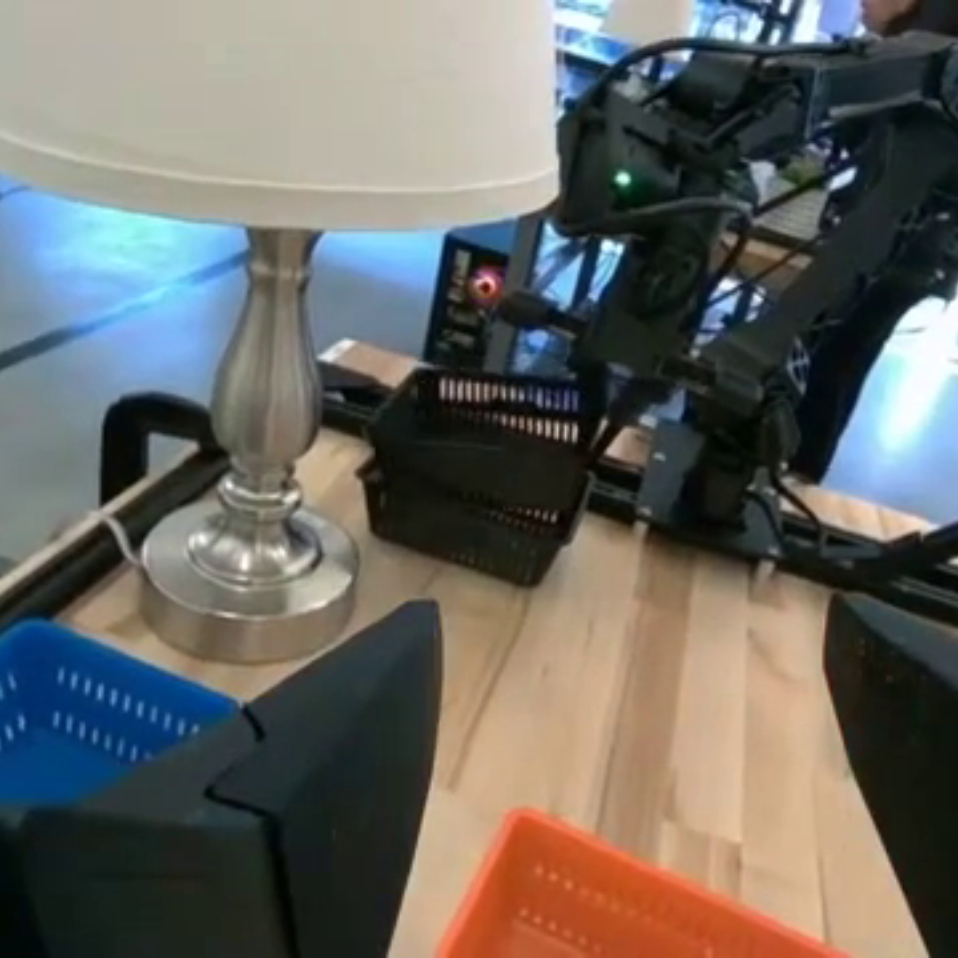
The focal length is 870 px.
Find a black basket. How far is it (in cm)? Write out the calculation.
Position in the image: (477, 533)
Edges: (368, 514), (572, 529)
Apparent size = sqrt((572 - 368)**2 + (529 - 514)**2) = 205 px
Physical size ~ 14.8 cm
Distance from the camera = focal length * physical size / apparent size = 870 * 14.8 / 205 = 62.8 cm
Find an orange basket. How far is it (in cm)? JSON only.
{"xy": [565, 900], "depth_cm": 37.3}
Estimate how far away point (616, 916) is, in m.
0.369
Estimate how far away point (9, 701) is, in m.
0.388
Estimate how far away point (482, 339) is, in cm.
289.2
